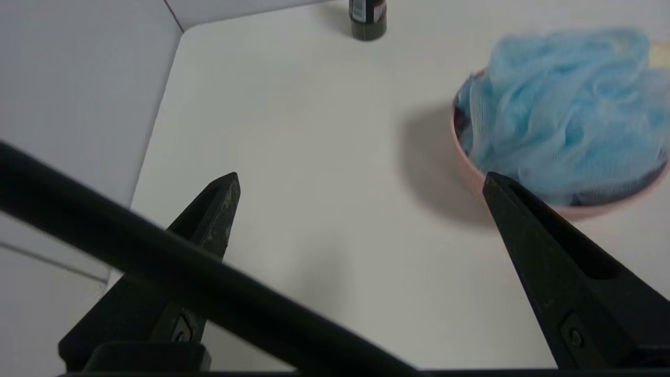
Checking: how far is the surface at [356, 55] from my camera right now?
43cm
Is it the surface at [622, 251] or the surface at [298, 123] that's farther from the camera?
the surface at [298, 123]
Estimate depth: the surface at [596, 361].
7cm
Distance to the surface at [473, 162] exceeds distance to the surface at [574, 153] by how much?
4cm
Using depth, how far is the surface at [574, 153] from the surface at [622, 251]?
12cm
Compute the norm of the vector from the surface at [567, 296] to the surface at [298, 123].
34cm
